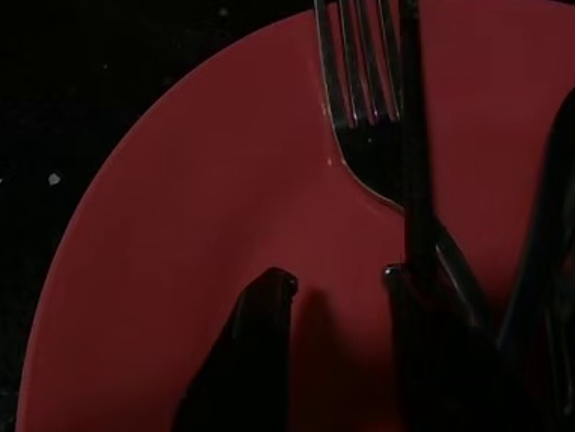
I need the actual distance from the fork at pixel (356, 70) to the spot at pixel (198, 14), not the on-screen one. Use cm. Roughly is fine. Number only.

6

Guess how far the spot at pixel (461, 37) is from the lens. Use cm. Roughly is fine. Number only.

16

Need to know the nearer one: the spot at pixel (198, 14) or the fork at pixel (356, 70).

fork at pixel (356, 70)

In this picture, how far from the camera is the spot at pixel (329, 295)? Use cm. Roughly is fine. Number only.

14

